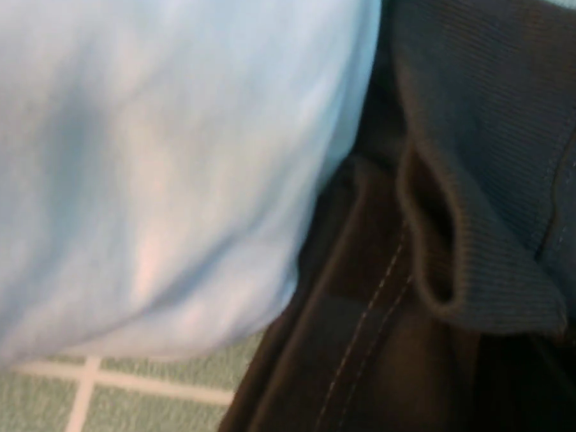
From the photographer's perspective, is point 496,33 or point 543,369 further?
point 496,33

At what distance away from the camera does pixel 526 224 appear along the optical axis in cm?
11.5

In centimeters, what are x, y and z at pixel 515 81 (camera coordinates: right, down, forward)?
(4.8, -2.8, 11.9)

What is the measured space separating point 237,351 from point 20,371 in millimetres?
38

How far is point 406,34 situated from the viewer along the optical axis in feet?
0.36

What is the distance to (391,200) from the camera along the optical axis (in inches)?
4.13

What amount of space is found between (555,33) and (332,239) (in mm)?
69

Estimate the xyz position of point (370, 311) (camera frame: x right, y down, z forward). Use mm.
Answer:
(15, 17, 103)

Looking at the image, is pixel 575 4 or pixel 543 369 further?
pixel 575 4

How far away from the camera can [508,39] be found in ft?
0.39

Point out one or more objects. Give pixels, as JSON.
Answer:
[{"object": "white garment", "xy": [90, 173]}]

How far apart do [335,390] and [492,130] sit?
0.198ft

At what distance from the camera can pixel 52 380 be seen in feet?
0.34

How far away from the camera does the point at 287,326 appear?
102mm

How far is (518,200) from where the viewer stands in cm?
11.6

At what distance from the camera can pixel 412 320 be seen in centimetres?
10.3

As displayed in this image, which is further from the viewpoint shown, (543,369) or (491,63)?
(491,63)

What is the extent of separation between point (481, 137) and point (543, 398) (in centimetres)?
5.1
